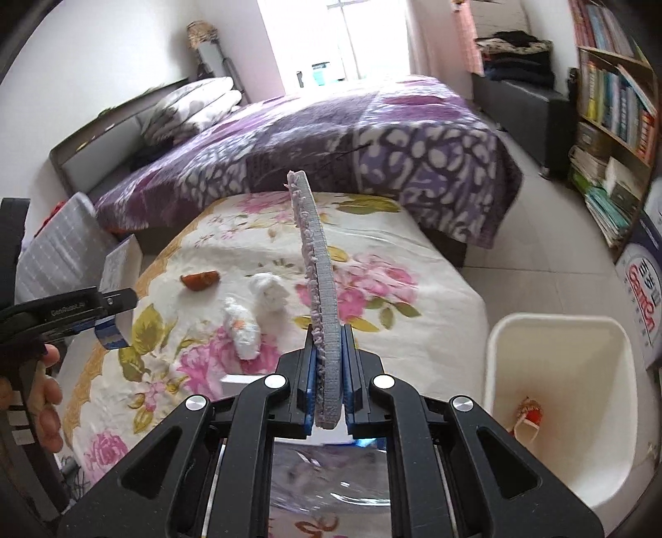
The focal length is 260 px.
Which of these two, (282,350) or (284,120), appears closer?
(282,350)

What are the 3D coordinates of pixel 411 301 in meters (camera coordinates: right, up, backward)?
(0.087, -0.034, -0.267)

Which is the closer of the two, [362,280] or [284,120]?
[362,280]

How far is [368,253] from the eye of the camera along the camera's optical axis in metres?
0.33

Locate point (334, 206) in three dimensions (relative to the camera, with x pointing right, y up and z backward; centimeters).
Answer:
(0.6, 10.8, -42.5)

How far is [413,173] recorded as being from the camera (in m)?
0.42

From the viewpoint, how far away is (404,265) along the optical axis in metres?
0.32

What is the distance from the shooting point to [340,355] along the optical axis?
100 millimetres

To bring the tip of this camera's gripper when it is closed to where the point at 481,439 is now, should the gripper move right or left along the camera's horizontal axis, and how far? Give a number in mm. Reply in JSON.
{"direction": "right", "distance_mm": 39}

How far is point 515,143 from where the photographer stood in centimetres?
106.8

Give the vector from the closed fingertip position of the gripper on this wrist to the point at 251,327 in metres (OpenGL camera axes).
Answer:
(-0.086, -0.024, -0.130)

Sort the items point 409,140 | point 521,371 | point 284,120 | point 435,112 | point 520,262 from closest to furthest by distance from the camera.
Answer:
point 521,371, point 409,140, point 435,112, point 520,262, point 284,120

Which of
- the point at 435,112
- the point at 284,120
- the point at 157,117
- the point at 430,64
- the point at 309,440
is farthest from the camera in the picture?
the point at 430,64

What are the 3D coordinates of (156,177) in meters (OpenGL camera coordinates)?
(-0.638, 0.339, -0.728)

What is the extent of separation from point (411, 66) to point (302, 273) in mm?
2243

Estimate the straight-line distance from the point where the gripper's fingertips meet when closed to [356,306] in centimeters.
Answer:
15.2

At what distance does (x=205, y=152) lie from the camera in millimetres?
674

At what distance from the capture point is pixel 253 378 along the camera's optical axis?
20.8 cm

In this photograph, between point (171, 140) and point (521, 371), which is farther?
point (171, 140)

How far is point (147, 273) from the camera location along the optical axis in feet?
1.45

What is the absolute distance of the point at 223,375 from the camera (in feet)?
0.83

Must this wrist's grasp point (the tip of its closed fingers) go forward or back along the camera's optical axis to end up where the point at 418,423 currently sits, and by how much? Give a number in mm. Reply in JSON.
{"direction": "back", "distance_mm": 75}

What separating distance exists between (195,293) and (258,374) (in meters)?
0.19

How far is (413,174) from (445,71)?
6.820 ft

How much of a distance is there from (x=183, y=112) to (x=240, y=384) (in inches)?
67.75

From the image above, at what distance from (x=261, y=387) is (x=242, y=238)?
0.37 m

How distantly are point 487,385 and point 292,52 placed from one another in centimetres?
291.9
